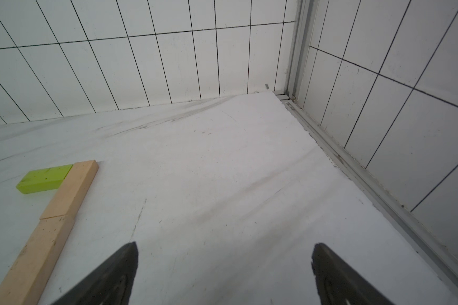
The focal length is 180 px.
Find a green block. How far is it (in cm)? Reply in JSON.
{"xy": [40, 179], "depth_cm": 23.9}
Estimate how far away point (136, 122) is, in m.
0.366
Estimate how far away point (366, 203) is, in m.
0.206
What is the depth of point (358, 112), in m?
0.297
